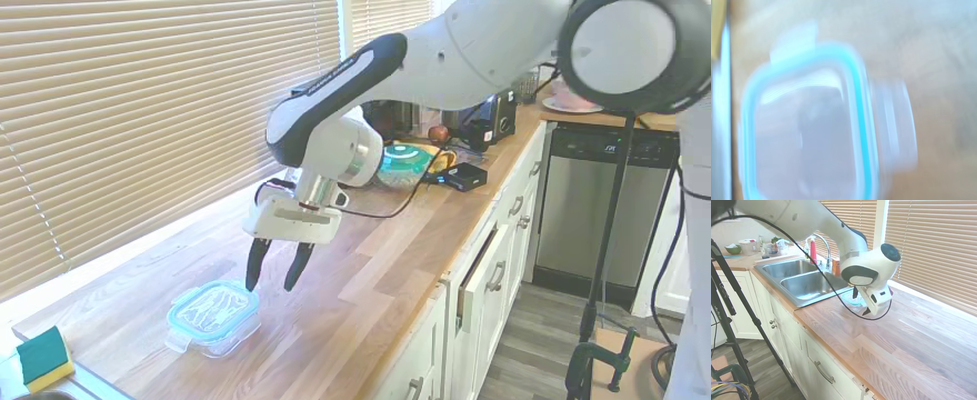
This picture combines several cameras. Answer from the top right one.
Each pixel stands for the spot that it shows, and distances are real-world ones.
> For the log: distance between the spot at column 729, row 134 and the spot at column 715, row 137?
24 millimeters
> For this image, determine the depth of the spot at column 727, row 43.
368 millimeters
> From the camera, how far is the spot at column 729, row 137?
340 millimeters
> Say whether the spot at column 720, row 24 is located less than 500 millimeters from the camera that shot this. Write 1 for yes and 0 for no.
1
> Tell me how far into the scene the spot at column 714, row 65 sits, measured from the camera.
365 millimeters
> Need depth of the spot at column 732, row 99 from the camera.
350 millimeters
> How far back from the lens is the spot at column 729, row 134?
341 millimeters
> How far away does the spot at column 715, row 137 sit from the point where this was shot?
347 millimeters
